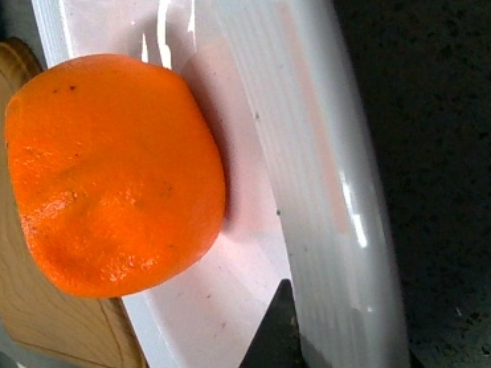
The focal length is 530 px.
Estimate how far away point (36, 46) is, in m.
0.28
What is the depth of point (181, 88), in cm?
16.1
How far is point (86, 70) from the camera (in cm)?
15.3
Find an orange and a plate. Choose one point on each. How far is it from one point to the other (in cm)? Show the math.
Orange: at (115, 191), depth ≈ 14.1 cm
Plate: at (327, 183), depth ≈ 6.1 cm
Offset in the image plane ≈ 4.7 cm
Depth offset = 14.1 − 6.1 = 8.0 cm
Straight-line distance = √(offset in the image plane² + depth offset²) = √(4.7² + 8.0²) = 9.3 cm
